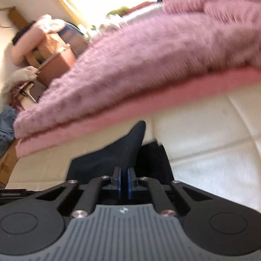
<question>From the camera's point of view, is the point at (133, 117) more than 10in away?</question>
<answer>yes</answer>
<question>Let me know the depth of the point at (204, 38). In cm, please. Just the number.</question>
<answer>34.7</answer>
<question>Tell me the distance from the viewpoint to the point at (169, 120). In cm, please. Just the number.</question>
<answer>33.7</answer>
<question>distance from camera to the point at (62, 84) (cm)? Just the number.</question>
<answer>86.6</answer>
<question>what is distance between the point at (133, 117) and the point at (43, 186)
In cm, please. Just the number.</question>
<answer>36.0</answer>
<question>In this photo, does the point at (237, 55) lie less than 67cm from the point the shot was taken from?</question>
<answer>yes</answer>
